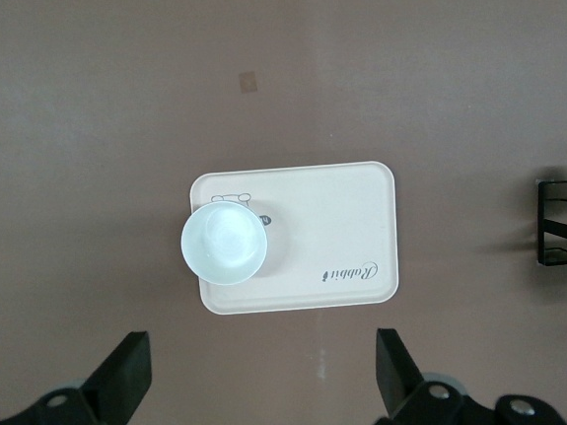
(1) For grasp planning: is the width of the bowl near (224, 243) more than 70 mm?
a. Yes
b. No
Solution: a. Yes
(2) Given that the tray near (345, 238) won't move, must the bowl near (224, 243) go left or right to reach it?
a. right
b. left
Solution: a. right
